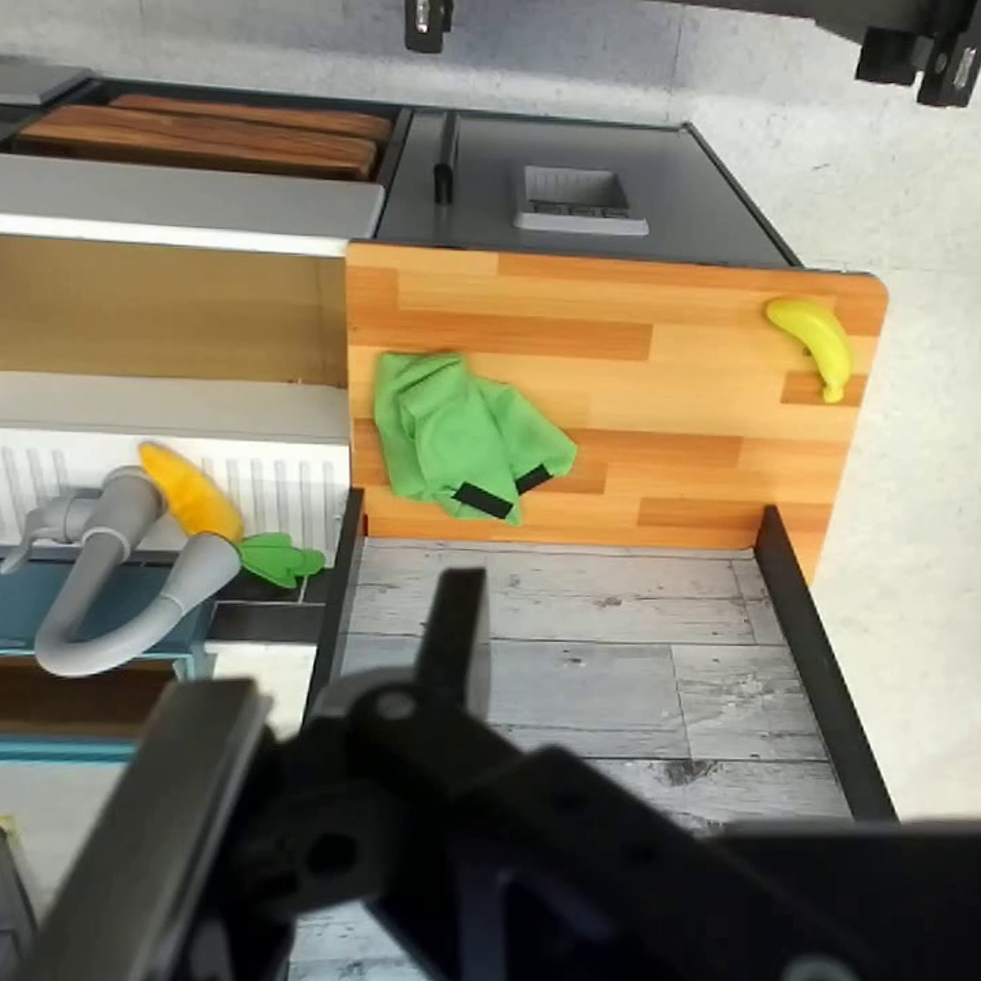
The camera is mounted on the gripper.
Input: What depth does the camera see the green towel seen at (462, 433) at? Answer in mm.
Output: Depth: 707 mm.
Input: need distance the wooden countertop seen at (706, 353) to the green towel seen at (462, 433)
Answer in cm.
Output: Straight line: 18.7 cm.
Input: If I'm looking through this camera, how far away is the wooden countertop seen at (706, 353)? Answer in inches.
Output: Its depth is about 28.8 in.
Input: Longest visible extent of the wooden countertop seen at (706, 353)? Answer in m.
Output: About 0.382 m.
